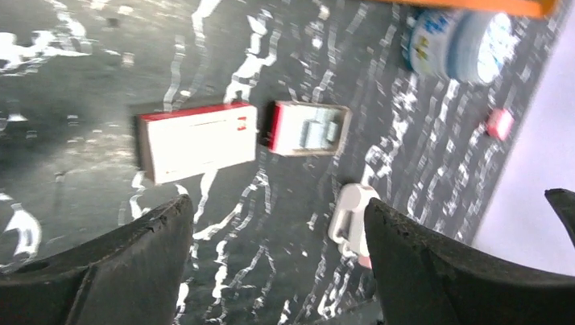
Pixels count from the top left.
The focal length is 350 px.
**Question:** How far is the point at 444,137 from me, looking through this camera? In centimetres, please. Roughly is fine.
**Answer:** around 48 cm

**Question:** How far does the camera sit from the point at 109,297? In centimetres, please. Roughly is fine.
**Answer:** around 8 cm

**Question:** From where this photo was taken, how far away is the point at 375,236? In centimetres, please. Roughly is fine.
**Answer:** around 13 cm

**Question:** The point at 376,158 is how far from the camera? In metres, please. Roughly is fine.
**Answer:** around 0.38 m

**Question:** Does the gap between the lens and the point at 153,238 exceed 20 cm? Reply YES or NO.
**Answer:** NO

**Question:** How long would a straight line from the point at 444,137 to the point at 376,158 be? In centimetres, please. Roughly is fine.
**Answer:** around 16 cm

